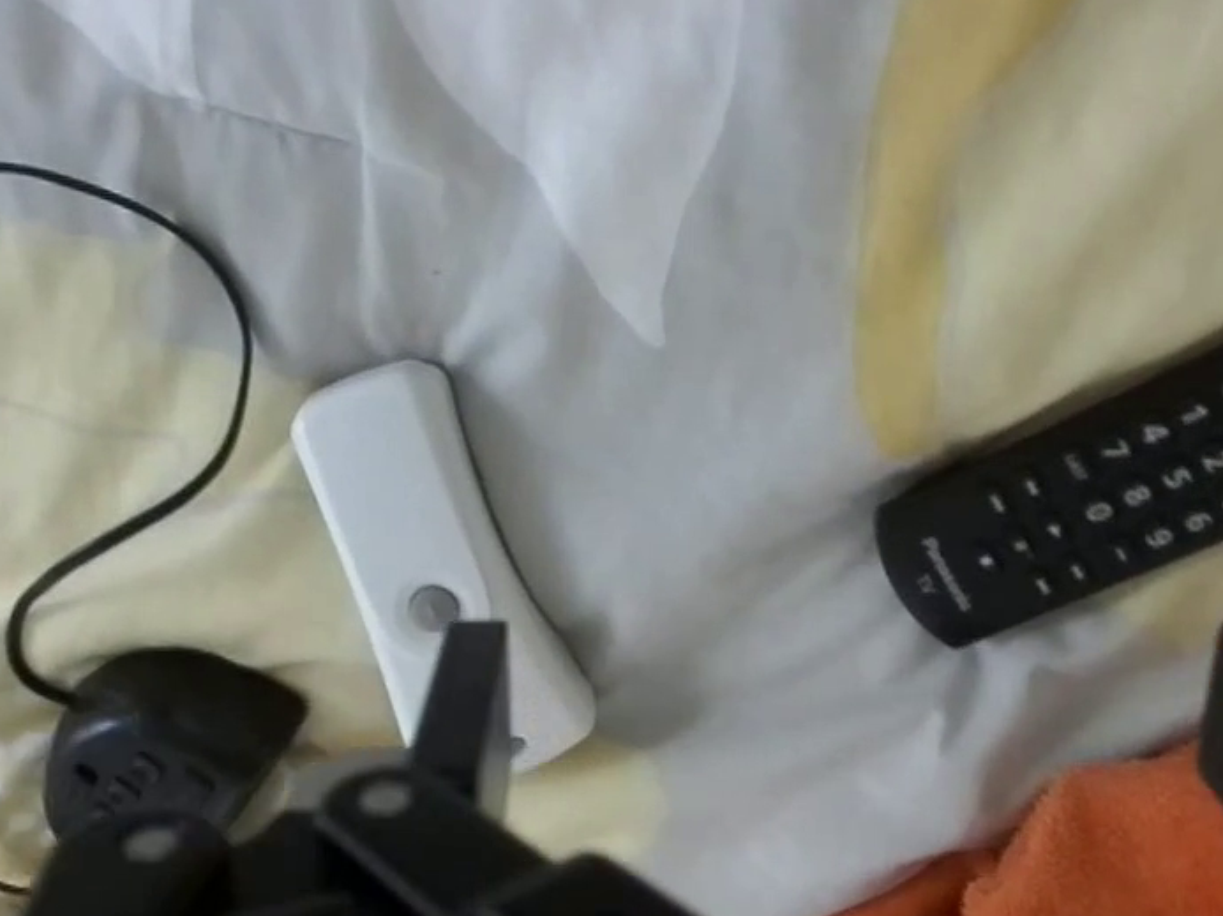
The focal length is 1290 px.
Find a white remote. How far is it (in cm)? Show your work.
Location: (378, 422)
Endpoints: (361, 608), (502, 543)
Size in pixels = √((502 − 361)² + (608 − 543)²) = 155 px
Physical size ≈ 4.6 cm
Distance from the camera = focal length × physical size ÷ size in pixels = 1290 × 4.6 ÷ 155 = 38.3 cm
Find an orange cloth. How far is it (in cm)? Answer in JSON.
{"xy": [1132, 872], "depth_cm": 35.7}
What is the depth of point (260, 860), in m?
0.11
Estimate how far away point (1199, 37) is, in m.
0.30
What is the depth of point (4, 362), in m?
0.40
